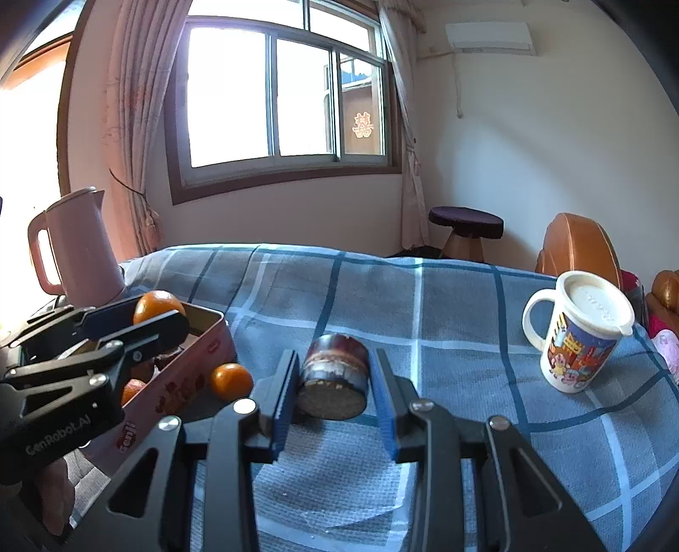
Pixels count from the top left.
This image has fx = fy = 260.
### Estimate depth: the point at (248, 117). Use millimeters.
Roughly 1165 mm.

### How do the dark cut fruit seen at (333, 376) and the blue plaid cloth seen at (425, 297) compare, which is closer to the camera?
The dark cut fruit.

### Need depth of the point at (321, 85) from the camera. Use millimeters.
Roughly 1390 mm.

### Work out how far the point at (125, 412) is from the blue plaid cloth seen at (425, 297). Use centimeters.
Roughly 31.4 cm.

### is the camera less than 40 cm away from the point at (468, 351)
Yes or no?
Yes.

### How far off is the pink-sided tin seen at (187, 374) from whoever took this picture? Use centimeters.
Roughly 19.5 cm.

